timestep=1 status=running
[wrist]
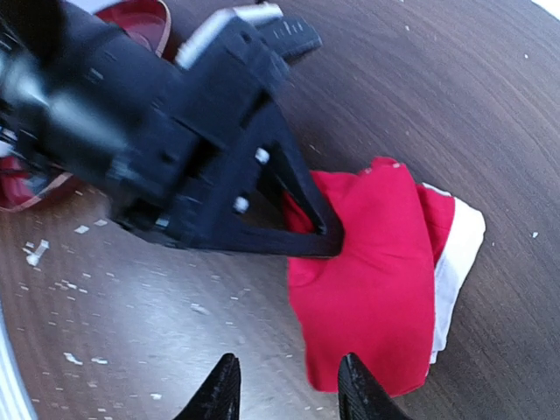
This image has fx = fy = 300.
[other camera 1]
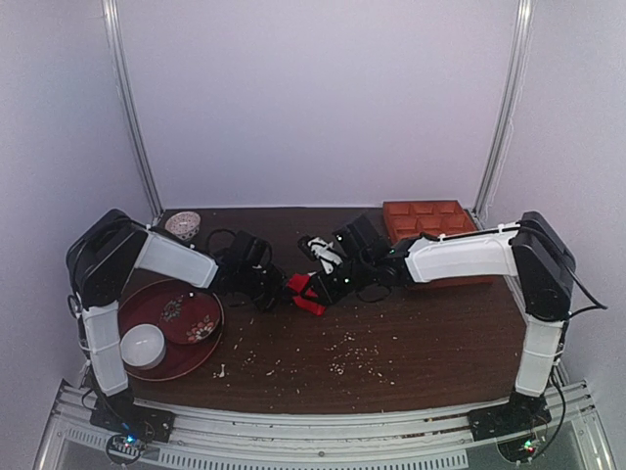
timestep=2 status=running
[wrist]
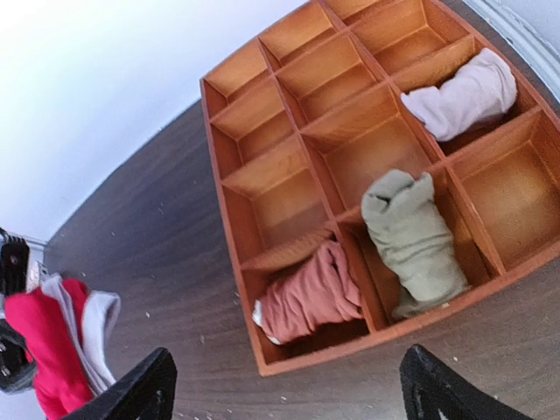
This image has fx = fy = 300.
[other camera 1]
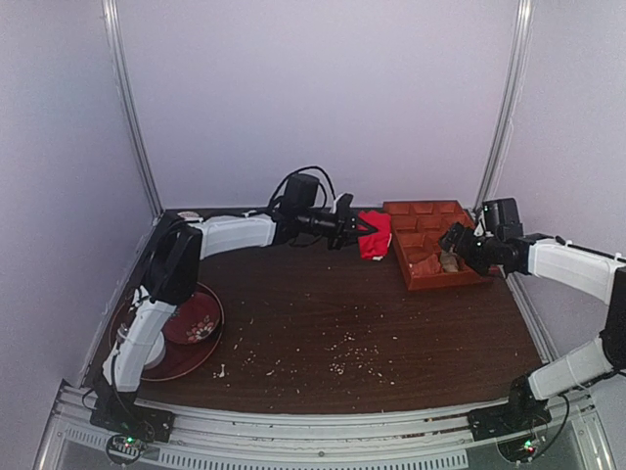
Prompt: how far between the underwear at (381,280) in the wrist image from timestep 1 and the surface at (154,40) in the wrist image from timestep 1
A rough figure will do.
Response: Approx. 314 mm

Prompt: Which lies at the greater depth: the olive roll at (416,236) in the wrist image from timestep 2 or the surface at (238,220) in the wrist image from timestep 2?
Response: The surface at (238,220) in the wrist image from timestep 2

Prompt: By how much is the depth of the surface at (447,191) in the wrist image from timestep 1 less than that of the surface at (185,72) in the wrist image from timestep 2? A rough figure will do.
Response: 232 mm

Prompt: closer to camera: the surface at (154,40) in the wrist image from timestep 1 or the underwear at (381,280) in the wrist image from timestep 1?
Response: The underwear at (381,280) in the wrist image from timestep 1

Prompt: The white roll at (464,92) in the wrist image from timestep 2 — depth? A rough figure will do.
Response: Approx. 171 mm

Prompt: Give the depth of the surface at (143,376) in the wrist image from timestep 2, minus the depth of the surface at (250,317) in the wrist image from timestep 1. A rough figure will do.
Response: -91 mm

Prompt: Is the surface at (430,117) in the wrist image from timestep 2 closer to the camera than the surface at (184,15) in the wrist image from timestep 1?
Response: Yes

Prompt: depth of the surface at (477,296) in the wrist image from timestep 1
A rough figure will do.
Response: Approx. 141 mm

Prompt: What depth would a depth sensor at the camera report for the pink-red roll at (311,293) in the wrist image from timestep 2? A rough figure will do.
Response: Approx. 201 mm

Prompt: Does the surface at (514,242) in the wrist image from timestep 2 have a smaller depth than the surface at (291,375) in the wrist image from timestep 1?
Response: No

